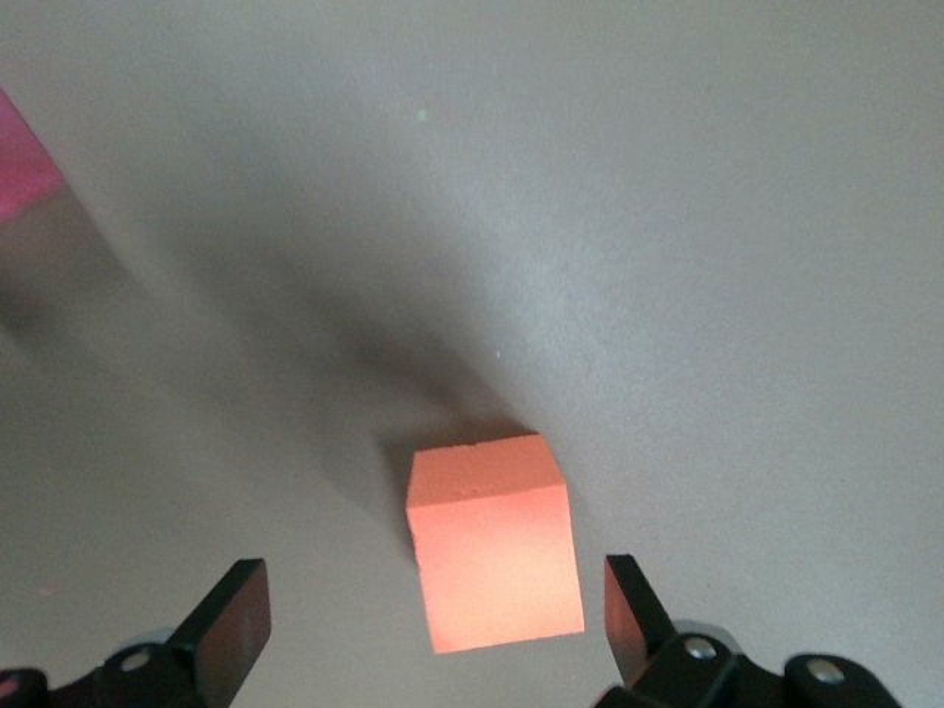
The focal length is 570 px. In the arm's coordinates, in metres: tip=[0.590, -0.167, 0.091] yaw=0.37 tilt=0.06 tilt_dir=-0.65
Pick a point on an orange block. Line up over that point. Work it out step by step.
Orange block: at (487, 505)
Going straight down, the gripper lands at: (440, 508)
Gap right in the image ≈ 0.017 m
Gap up in the image ≈ 0.001 m
Image right, in the arm's axes = (cos(yaw), sin(yaw)) = (cos(0.37), sin(0.37)) = (0.932, 0.362)
Image up, in the arm's axes = (-sin(yaw), cos(yaw)) = (-0.362, 0.932)
Move = gap right * image right + gap up * image up = 0.017 * (0.932, 0.362) + 0.001 * (-0.362, 0.932) = (0.015, 0.007) m
Goal = tip + move = (0.590, -0.167) + (0.015, 0.007) = (0.605, -0.160) m
Distance to move = sqrt(0.015^2 + 0.007^2) = 0.017 m
Lined up already (within 0.02 m)? 0.017 < 0.02, so yes
